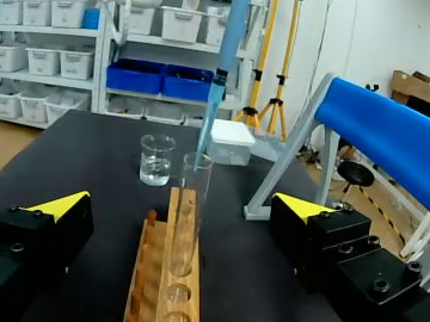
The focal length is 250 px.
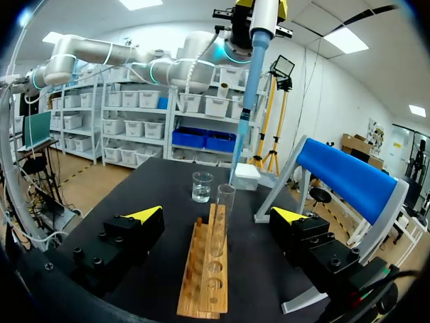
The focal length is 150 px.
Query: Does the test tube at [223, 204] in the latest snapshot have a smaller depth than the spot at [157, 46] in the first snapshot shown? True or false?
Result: true
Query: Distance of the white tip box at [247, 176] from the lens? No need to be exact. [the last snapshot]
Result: 57 centimeters
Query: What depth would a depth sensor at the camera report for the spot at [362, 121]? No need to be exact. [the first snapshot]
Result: 26 centimeters
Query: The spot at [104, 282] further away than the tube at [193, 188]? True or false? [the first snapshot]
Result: true
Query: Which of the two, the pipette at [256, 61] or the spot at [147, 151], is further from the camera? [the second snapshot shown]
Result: the spot at [147, 151]
